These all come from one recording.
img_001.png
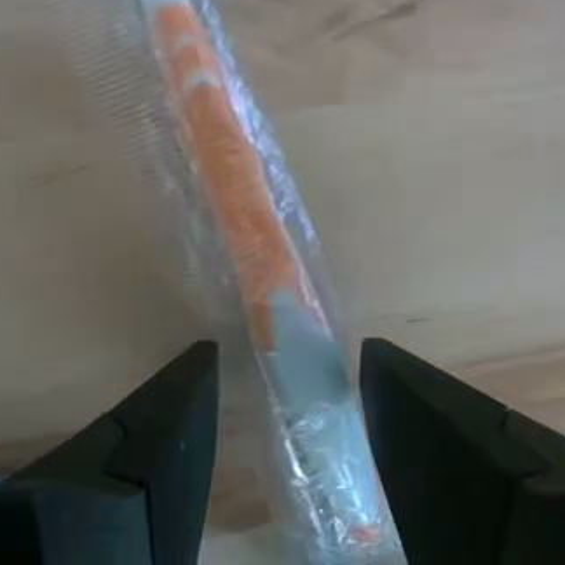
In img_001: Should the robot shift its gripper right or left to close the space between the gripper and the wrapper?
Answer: left
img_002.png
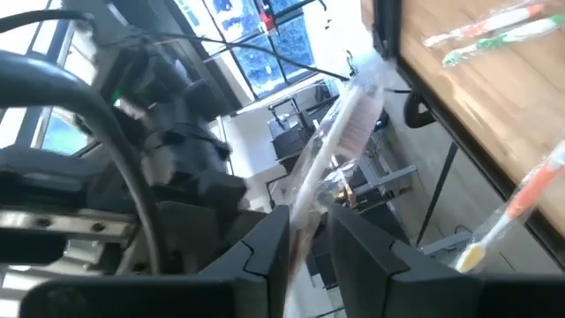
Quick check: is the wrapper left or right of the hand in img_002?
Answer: right
